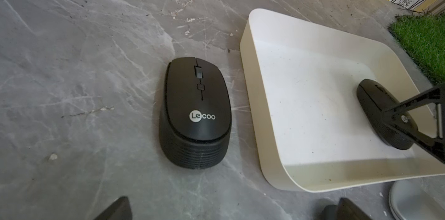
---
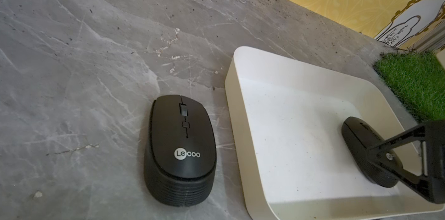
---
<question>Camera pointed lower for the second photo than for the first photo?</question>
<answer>No.</answer>
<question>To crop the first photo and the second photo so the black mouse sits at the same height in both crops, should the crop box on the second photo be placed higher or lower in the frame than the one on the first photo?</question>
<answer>Lower.</answer>
